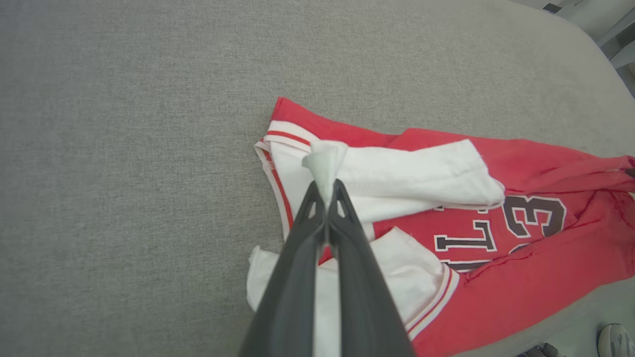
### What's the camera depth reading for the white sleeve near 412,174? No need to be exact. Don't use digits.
Fourteen centimetres.

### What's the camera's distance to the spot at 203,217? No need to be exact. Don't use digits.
Sixteen centimetres.

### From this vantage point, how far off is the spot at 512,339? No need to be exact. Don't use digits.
Twenty centimetres.

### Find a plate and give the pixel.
Not in view.

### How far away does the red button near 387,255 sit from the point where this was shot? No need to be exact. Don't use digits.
Red button not found.

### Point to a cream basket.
Cream basket not found.

